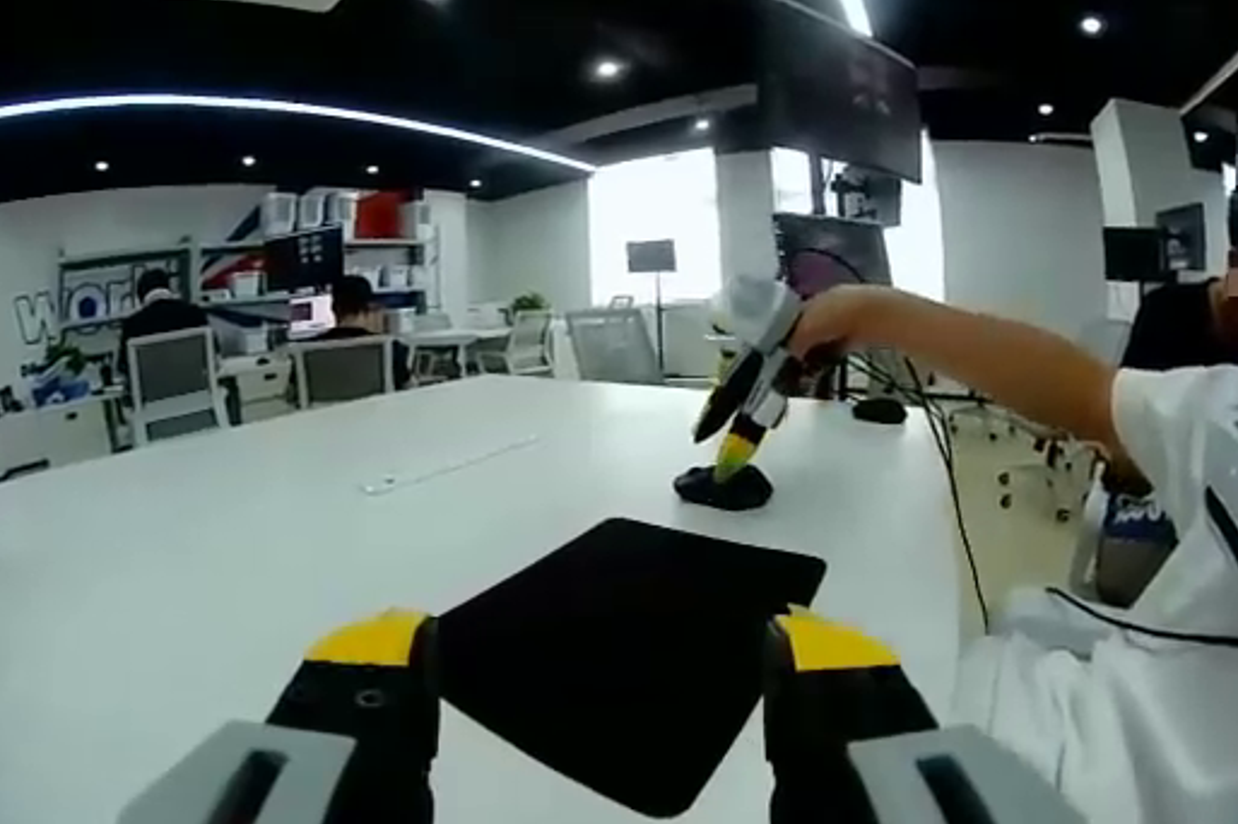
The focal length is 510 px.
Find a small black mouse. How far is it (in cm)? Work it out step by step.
Pixel: (750, 490)
Edge pixels: (675, 487), (771, 487)
Span in the image = 771 - 675 = 96 px
Physical span ≈ 9.7 cm
Depth = focal length * physical span / span in the image = 510 * 9.7 / 96 = 51.5 cm
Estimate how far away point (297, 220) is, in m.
4.257
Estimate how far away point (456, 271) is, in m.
6.049
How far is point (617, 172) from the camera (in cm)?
568.9
